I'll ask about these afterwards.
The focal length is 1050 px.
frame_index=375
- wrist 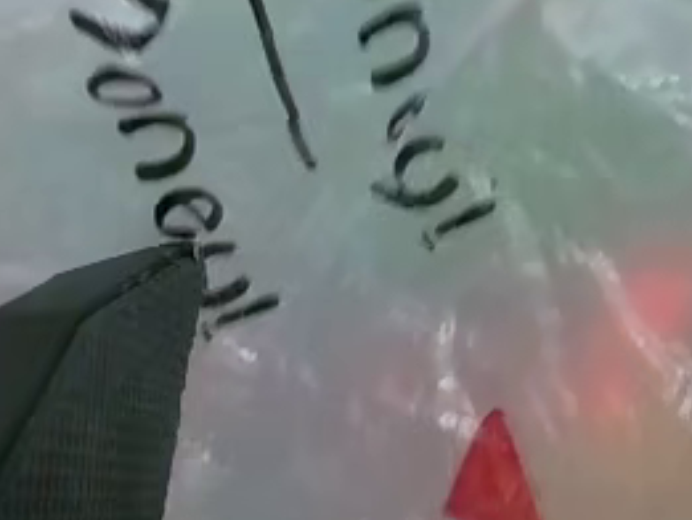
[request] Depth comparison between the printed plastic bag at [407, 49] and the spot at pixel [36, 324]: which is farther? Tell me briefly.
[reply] It's the printed plastic bag at [407, 49].
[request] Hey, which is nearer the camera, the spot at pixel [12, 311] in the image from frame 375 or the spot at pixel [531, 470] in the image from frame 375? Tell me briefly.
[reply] Should be the spot at pixel [12, 311] in the image from frame 375.
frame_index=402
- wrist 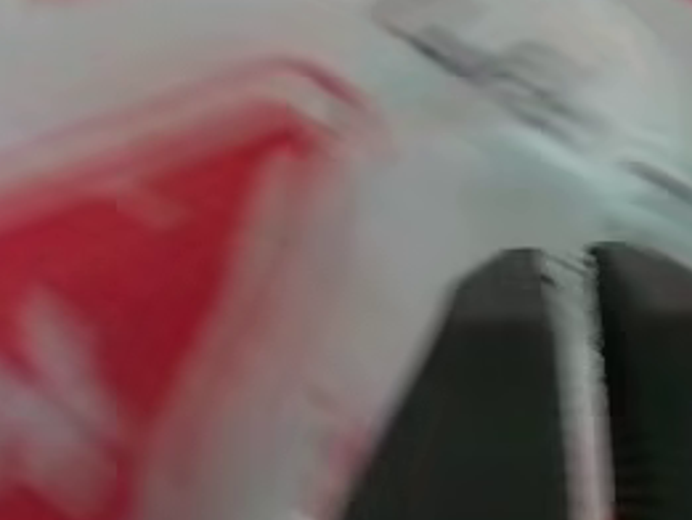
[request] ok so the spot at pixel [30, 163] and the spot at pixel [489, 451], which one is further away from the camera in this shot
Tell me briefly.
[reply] The spot at pixel [30, 163] sits farther back.
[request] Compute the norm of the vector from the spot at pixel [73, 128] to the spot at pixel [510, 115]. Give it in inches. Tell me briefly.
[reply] 2.0 in or so.
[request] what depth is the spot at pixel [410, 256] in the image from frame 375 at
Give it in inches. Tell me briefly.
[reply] The camera is 4.7 in from the spot at pixel [410, 256] in the image from frame 375.
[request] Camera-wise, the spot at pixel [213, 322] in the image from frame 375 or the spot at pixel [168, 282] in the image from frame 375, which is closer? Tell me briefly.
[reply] The spot at pixel [168, 282] in the image from frame 375, by the look of it.
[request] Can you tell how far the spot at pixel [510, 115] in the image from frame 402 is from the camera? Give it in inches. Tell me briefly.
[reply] Close to 4.7 in.
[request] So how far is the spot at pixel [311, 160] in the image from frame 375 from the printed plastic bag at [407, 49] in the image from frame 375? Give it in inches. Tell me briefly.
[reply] Looks like 0.7 in.
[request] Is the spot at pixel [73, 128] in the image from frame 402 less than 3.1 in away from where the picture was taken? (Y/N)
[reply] N
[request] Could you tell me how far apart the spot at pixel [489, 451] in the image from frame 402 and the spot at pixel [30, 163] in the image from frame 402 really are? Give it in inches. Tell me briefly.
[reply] It's about 3.0 in.
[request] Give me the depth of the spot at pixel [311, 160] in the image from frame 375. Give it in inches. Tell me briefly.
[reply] 4.8 in.
